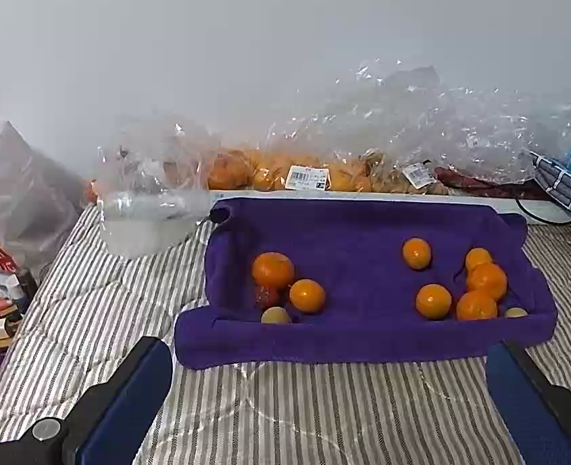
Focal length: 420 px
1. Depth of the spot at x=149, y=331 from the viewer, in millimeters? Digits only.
379
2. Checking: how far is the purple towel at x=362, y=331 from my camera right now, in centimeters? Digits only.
33
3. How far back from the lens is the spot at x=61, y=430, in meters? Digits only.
0.07
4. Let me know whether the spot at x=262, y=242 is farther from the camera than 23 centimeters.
Yes
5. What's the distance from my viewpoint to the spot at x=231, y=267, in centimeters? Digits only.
42
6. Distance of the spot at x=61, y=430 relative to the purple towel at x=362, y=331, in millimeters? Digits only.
288
